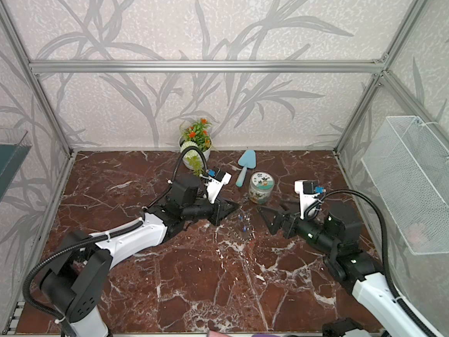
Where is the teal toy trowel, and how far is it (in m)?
(248, 159), 1.194 m
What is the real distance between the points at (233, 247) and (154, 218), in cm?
40.7
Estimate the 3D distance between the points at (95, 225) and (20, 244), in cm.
24.2
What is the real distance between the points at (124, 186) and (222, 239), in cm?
43.7
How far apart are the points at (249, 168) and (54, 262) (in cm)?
85.2
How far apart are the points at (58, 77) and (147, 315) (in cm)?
85.0
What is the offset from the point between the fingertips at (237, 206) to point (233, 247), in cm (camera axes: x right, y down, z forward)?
0.7, 15.2, 12.6
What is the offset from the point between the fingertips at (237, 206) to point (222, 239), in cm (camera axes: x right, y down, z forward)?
-2.6, 13.0, 14.9
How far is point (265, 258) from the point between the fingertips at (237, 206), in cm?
23.7
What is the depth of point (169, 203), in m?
0.699
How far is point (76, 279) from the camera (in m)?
0.463
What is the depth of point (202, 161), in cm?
75.4
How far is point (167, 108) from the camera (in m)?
1.131
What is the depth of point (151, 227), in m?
0.605
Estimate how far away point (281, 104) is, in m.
1.122
